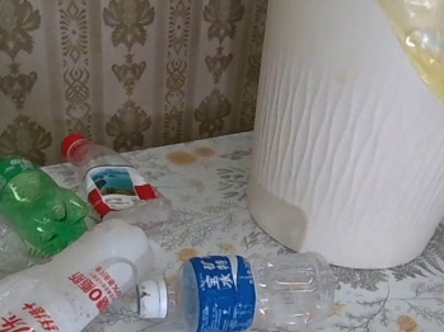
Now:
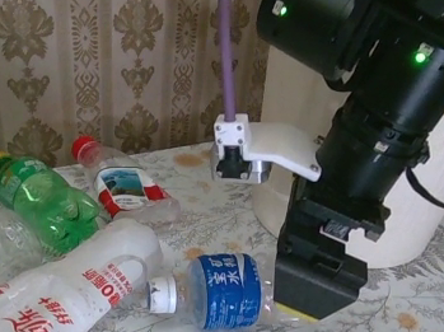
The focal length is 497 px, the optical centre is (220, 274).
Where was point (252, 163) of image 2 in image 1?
moved
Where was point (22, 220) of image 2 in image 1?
[7, 222]
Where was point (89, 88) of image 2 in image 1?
[79, 84]
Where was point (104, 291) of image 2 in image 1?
[92, 296]
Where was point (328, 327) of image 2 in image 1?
[326, 331]
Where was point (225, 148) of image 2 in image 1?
moved
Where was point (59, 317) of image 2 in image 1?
[43, 323]
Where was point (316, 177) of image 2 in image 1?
moved
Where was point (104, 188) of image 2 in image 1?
[94, 188]
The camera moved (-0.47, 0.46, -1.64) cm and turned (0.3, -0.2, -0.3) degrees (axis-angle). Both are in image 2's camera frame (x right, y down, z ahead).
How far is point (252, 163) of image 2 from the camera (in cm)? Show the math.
In image 1: it moved, so can't triangulate
Estimated depth: about 33.7 cm
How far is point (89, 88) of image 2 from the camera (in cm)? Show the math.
In image 1: (79, 84)
Lens distortion: small
Corrected for the turn = (79, 84) rotated by (-0.3, 0.2, 0.3) degrees = (82, 86)
Disparity in x = 82 - 89 = -7 px, too small to triangulate
Estimated depth: about 61.1 cm
